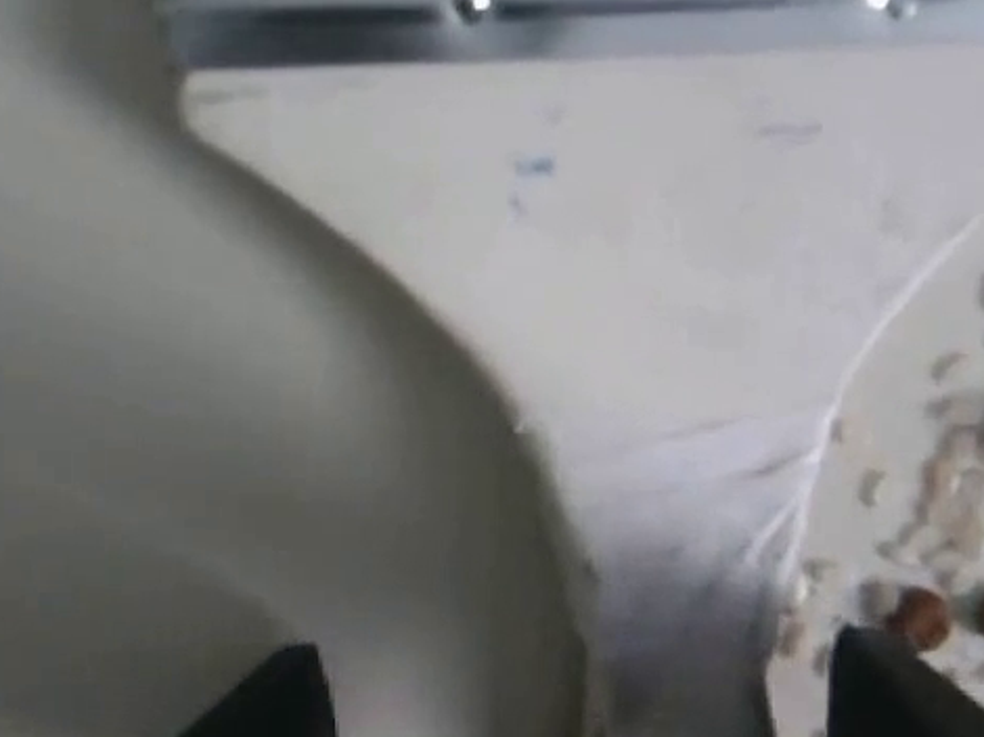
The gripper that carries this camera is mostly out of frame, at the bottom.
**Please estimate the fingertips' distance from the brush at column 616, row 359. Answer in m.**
0.04m

